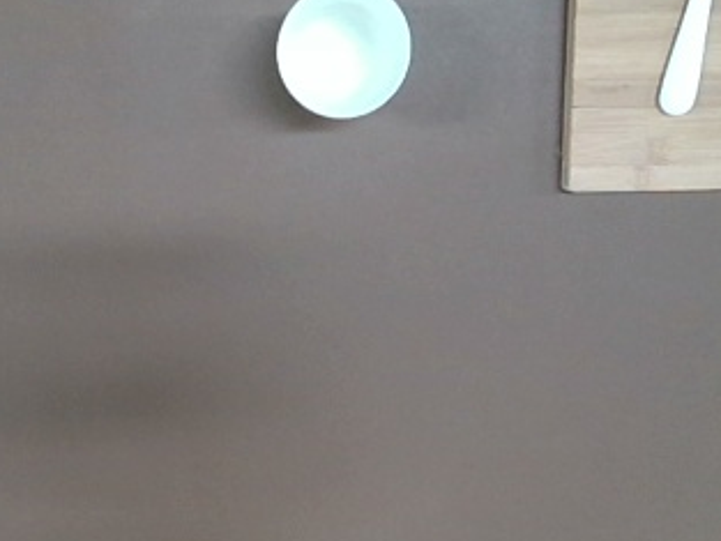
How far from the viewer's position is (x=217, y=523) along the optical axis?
2.088 feet

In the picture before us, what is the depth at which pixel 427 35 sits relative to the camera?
594 millimetres

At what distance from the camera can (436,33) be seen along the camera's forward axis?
595 mm

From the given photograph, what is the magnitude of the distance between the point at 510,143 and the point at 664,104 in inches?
3.91

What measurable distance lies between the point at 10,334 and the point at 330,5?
0.31 m

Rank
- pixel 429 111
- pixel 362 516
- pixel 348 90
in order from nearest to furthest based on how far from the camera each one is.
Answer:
pixel 348 90
pixel 429 111
pixel 362 516

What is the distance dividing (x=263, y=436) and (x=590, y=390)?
0.23 meters

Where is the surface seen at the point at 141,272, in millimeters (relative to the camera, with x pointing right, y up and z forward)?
(-151, -2, 602)

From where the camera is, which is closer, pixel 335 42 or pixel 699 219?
pixel 335 42

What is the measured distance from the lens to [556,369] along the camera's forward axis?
64.0 cm

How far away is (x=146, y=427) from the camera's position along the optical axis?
0.62 metres

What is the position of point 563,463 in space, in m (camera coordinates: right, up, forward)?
(0.143, -0.139, 0.652)

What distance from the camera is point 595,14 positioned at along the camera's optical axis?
0.59m

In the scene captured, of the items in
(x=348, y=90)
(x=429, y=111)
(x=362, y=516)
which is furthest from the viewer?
(x=362, y=516)

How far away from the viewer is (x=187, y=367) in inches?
24.22

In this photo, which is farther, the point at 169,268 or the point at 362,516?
the point at 362,516

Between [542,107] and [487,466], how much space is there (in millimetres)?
252

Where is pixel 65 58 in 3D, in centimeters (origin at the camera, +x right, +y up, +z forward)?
(-19.5, 14.0, 57.4)

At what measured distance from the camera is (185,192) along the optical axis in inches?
23.45

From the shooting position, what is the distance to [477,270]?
62.3cm

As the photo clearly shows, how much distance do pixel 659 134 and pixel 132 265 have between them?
0.36 metres

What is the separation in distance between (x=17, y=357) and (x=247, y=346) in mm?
163

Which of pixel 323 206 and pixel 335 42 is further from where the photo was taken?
pixel 323 206
